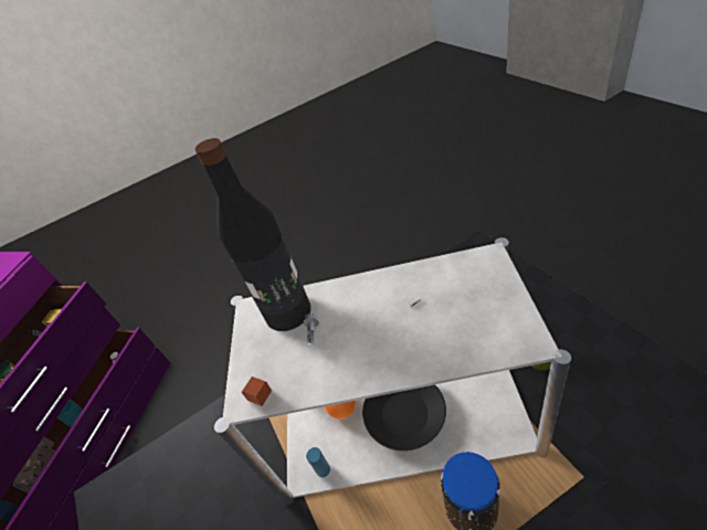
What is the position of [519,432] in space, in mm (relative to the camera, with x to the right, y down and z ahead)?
(292, 294, 786)

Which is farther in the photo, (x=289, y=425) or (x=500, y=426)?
(x=289, y=425)

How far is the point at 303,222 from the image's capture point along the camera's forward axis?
2564 mm

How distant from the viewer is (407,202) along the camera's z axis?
249.9cm

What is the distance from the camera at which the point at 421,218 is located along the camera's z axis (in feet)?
7.810

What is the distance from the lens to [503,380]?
2.824 ft

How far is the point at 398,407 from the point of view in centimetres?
86.0

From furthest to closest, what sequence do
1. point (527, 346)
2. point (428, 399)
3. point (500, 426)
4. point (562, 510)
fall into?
point (428, 399)
point (500, 426)
point (562, 510)
point (527, 346)

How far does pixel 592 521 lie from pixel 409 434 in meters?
0.307

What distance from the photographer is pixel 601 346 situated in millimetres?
877

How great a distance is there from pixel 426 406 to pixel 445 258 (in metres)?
0.307

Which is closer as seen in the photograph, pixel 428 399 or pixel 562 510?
pixel 562 510

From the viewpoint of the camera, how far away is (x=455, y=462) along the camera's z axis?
0.652m

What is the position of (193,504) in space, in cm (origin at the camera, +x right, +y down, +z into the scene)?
(-29.3, 43.9, 82.1)

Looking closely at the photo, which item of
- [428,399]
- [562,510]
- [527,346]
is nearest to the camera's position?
[527,346]

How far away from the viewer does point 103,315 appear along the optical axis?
1.764 metres

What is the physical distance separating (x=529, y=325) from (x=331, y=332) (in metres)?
0.277

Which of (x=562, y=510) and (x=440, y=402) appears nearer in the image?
(x=562, y=510)

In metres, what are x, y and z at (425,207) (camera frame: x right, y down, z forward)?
(0.395, -0.316, 2.438)

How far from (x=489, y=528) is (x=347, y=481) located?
0.243m

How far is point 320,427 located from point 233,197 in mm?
524

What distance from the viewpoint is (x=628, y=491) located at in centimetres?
69.7

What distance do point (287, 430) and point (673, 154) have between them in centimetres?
248.3
